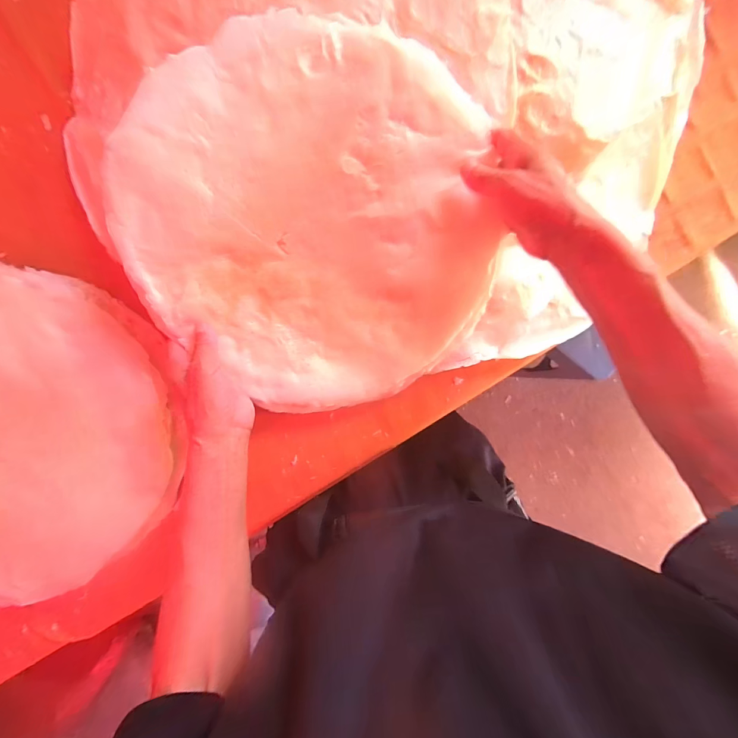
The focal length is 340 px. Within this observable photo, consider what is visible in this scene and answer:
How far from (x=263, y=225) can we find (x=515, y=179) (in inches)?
9.25

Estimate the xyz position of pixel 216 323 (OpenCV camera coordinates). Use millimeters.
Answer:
(-157, -46, 343)

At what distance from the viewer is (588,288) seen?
11.26 inches

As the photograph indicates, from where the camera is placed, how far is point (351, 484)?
42.5 centimetres

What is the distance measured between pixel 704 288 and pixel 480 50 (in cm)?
165.3

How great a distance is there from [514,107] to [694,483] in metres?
0.39

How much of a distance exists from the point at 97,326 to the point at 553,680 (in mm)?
496

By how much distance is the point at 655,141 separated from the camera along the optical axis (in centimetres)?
40.1

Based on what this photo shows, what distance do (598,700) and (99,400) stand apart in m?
0.49

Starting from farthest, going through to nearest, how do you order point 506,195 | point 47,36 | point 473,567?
point 47,36 → point 506,195 → point 473,567

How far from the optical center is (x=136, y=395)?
390 millimetres

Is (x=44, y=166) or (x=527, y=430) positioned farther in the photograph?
(x=527, y=430)

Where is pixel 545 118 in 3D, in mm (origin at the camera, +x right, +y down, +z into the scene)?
(190, -270, 375)

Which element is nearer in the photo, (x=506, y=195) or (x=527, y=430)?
(x=506, y=195)

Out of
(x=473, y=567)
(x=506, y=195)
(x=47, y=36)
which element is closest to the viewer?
(x=473, y=567)

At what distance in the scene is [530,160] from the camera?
28.9 cm

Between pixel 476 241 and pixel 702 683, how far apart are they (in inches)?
13.39

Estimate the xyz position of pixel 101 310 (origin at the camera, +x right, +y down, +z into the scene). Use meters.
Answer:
(-0.305, -0.067, 0.379)

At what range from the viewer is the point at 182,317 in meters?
0.34

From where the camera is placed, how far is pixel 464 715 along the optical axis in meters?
0.15

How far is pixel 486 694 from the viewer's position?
0.16 metres

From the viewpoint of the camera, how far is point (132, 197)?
0.995ft

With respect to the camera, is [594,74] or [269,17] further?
[594,74]
